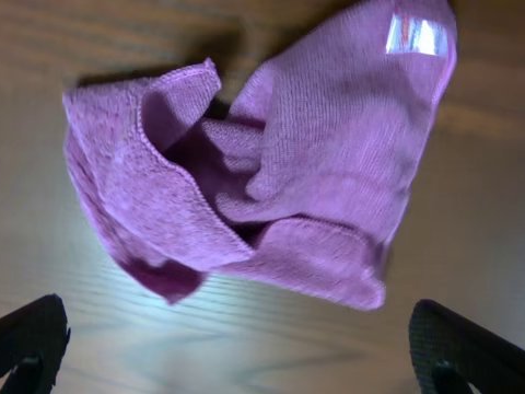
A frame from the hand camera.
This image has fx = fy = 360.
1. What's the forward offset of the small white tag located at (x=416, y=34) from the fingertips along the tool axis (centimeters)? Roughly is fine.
I'd say 13 cm.
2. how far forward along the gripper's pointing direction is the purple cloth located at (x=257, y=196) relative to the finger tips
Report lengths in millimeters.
121 mm from the fingertips.
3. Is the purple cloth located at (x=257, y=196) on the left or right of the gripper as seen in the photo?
I'm going with right.
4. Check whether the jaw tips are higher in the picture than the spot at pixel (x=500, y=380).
Yes.
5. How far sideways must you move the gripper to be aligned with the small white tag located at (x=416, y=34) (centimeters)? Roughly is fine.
9 cm right, more or less.
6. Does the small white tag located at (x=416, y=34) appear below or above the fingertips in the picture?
In the picture, the small white tag located at (x=416, y=34) is above the fingertips.
